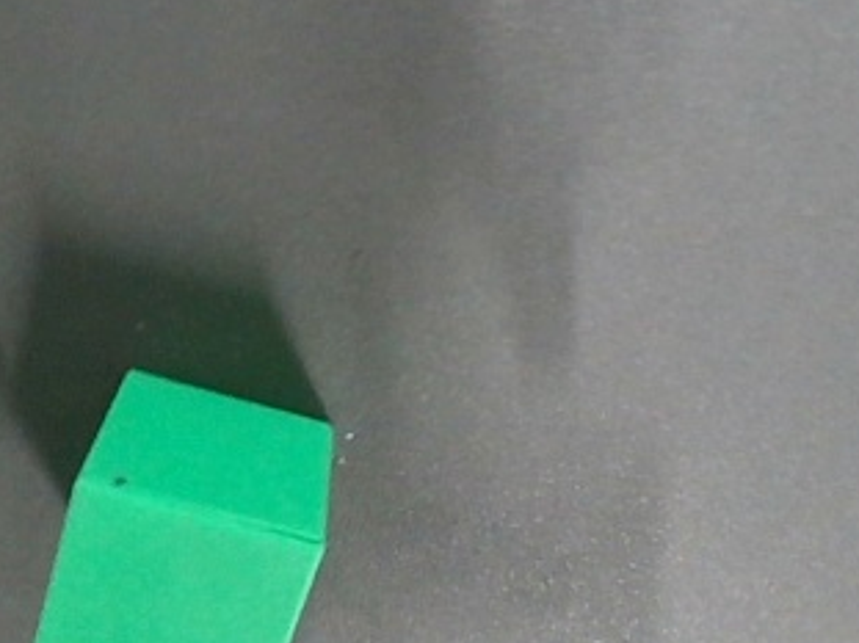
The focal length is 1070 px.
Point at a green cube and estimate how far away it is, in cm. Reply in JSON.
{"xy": [197, 525], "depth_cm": 14.1}
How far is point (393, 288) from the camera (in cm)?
16.7
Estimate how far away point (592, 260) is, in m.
0.166
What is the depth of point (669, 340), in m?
0.172
